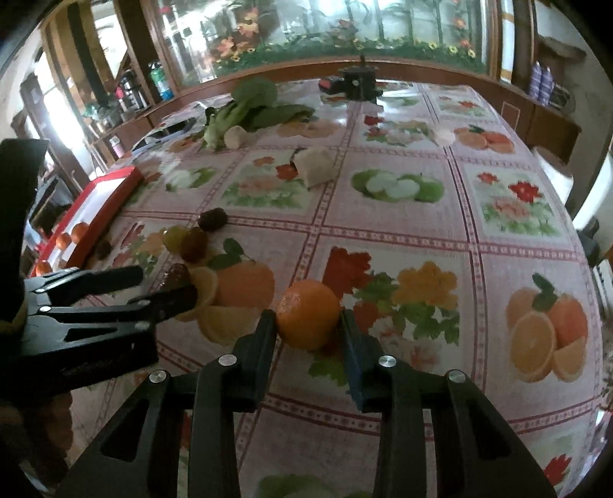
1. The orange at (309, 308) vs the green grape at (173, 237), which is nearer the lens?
The orange.
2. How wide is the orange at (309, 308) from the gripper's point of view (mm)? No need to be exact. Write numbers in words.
Thirty millimetres.
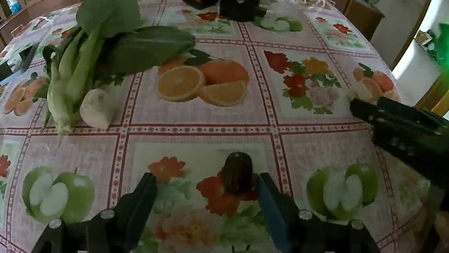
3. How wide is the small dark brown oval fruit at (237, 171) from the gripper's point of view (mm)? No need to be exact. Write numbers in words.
Nineteen millimetres.
